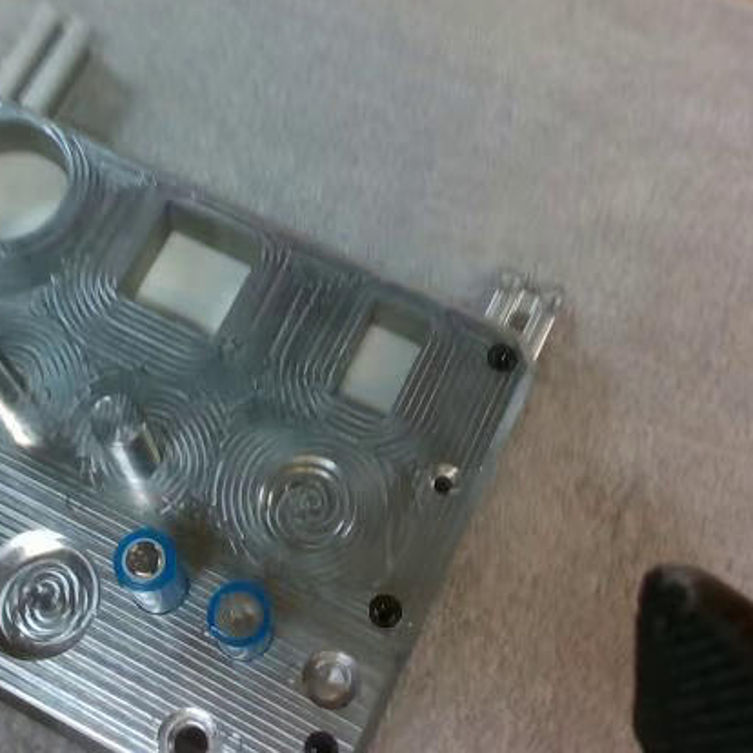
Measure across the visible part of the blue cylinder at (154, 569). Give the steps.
True size ≈ 1.7 cm
Endpoints: (121, 583), (178, 560)
Size in the image = √((178 - 121)² + (583 - 560)²) = 61 px
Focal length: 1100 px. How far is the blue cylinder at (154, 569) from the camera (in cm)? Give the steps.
Distance = focal length × true size / size in the image = 1100 × 1.7 / 61 = 30.7 cm
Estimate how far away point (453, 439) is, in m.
0.366
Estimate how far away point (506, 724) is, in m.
0.387
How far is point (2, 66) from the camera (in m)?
0.456
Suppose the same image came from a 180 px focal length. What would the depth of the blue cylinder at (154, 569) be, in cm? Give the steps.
Distance = focal length × true size / size in the image = 180 × 1.7 / 61 = 5.0 cm
